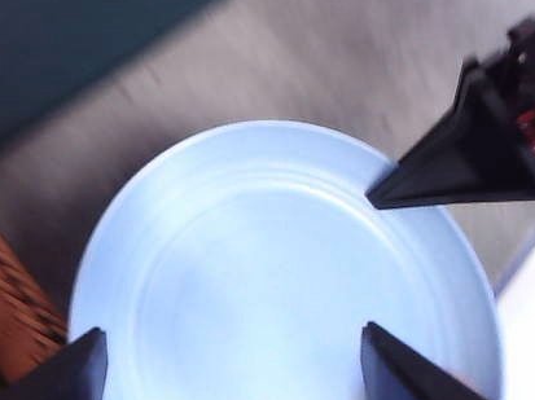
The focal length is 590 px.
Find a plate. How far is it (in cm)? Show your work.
Location: (240, 264)
Edge pixels: (71, 315), (494, 315)
Size in pixels = 494 - 71 = 423 px
Real size ≈ 18.9 cm
Depth = focal length × real size / size in pixels = 590 × 18.9 / 423 = 26.4 cm
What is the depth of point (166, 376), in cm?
25.6
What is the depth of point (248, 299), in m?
0.281
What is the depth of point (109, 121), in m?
0.377
